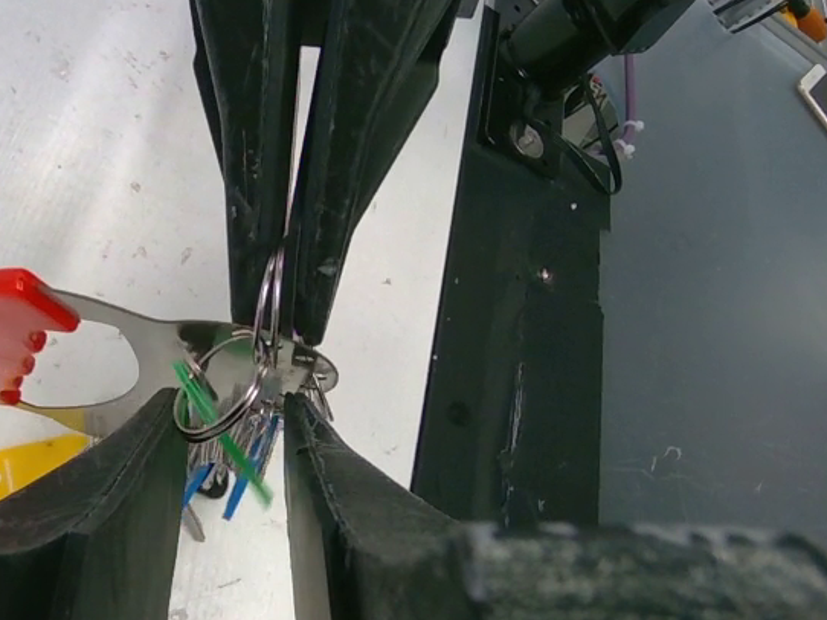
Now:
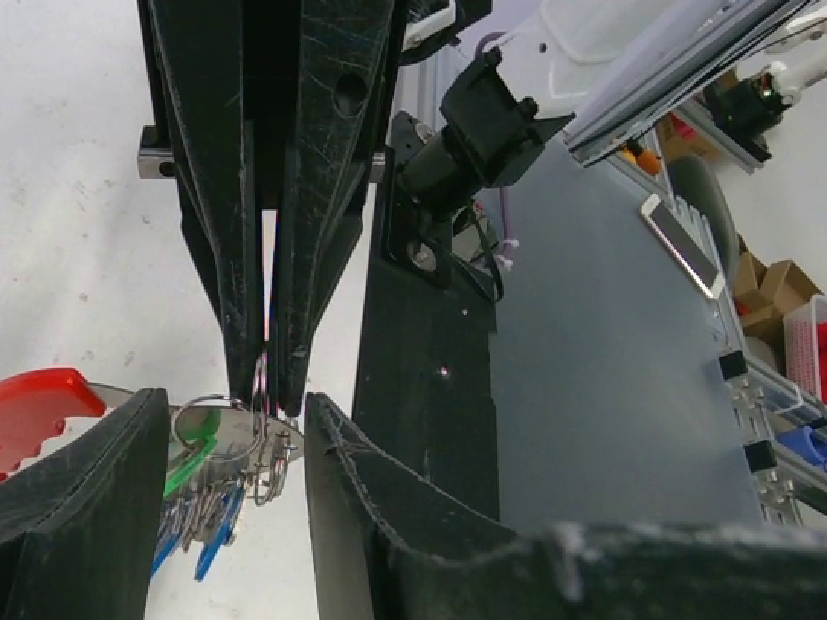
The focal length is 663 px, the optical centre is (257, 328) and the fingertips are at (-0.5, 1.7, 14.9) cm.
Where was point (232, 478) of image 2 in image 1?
[258, 409]
